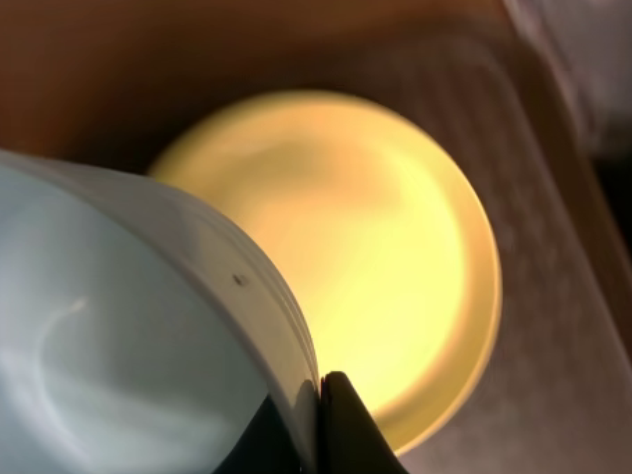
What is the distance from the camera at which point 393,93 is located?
10.02 inches

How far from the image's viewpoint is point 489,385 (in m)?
0.246

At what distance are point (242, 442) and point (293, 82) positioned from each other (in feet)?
0.731

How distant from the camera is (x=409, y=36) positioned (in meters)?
0.257

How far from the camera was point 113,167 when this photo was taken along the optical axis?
9.71 inches

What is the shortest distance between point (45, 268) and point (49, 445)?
0.057 meters

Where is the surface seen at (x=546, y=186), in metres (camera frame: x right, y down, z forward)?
(0.131, -0.028, 0.255)

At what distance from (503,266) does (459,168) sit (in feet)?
0.197

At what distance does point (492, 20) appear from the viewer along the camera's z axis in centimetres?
25.6

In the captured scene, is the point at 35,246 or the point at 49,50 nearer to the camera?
the point at 35,246

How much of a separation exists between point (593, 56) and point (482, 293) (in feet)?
0.505

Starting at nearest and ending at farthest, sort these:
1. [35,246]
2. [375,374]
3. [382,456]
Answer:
[382,456], [35,246], [375,374]

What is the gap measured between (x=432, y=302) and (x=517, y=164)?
0.302 ft

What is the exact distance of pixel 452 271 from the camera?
24.4 centimetres

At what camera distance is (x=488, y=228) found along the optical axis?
0.240 metres

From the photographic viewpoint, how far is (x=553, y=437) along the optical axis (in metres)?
0.246

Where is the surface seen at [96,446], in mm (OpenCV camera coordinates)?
(-69, 66, 140)

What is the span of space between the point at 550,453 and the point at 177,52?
304mm

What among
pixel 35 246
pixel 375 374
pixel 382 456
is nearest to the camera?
pixel 382 456

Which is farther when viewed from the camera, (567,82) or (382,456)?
(567,82)

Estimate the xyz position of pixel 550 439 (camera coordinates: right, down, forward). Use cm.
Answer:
(12.8, 11.1, 24.6)

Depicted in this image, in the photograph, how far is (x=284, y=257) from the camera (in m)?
0.242

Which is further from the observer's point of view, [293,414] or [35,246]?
[35,246]
